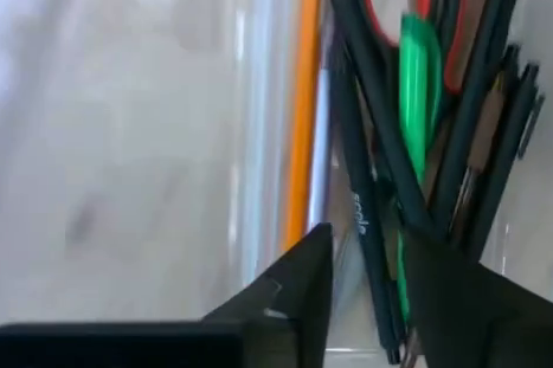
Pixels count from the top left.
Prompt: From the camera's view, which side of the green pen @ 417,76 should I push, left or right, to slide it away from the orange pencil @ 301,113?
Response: left

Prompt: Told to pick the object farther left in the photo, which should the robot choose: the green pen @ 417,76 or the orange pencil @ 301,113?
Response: the orange pencil

